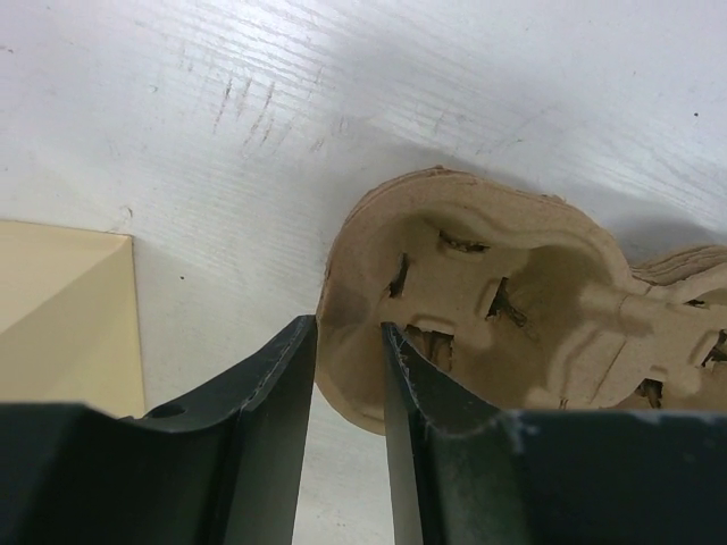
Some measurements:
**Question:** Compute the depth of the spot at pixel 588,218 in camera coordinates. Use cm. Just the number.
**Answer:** 14.4

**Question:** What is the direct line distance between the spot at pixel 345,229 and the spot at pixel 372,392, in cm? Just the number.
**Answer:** 6.6

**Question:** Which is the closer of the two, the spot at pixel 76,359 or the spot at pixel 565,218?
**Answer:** spot at pixel 565,218

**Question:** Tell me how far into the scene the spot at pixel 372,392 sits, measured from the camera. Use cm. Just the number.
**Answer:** 17.4

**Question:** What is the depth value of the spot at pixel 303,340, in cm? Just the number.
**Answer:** 12.2

